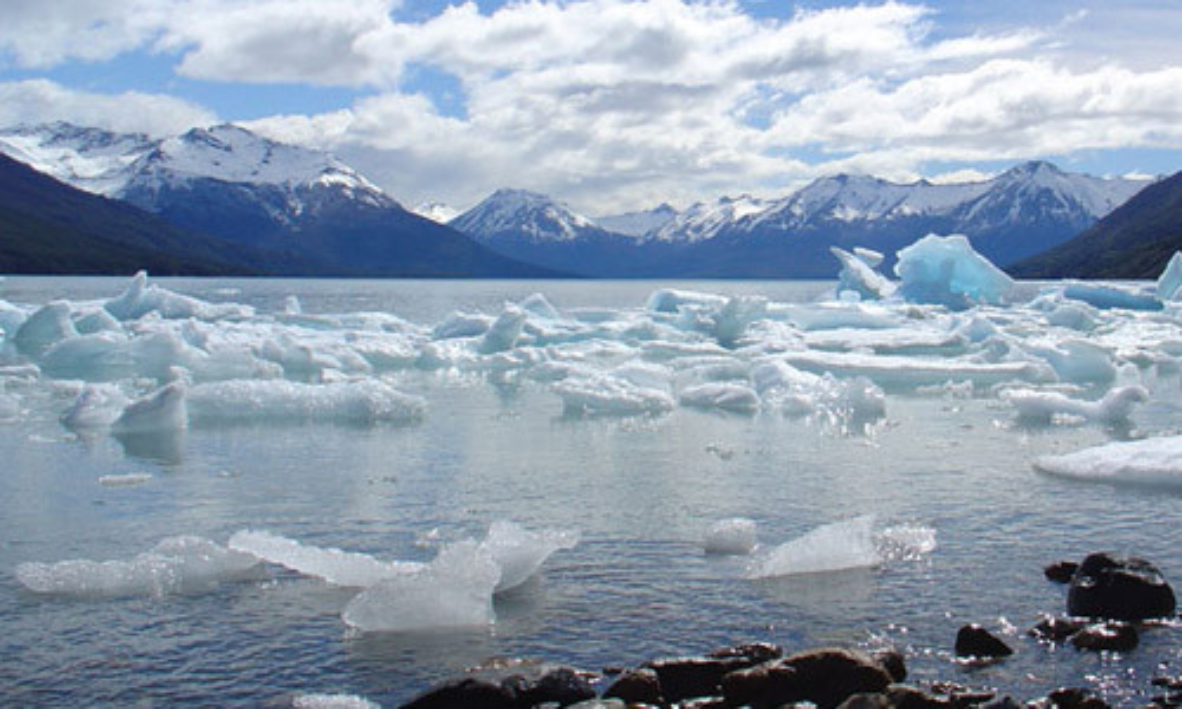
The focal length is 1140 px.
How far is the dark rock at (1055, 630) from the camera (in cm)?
729.3
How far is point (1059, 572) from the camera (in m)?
8.508
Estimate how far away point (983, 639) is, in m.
6.859
